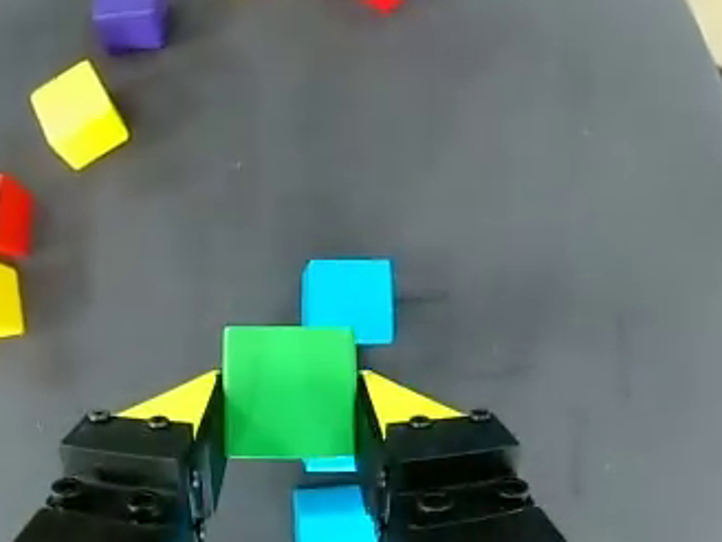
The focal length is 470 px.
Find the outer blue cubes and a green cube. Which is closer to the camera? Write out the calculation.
Outer blue cubes: pixel (348, 298), depth ≈ 16.0 cm
Green cube: pixel (289, 391), depth ≈ 11.2 cm
Depths: 11.2 < 16.0
Closer to the camera: green cube
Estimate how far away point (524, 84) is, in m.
0.23
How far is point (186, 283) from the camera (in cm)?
18.7
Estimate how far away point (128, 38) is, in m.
0.20
